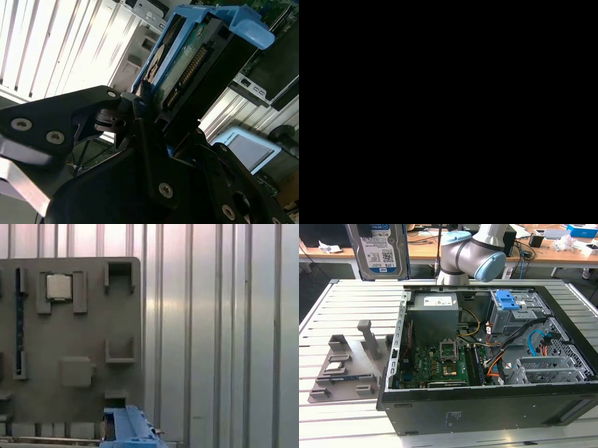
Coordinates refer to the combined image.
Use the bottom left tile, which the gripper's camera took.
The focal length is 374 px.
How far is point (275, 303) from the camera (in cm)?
49.9
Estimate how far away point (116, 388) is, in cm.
49.3
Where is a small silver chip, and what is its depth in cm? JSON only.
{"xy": [59, 286], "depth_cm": 48.4}
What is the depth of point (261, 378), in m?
0.499
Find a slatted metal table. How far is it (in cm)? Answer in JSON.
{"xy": [261, 324], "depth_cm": 49.9}
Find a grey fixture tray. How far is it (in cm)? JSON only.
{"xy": [65, 343], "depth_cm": 49.3}
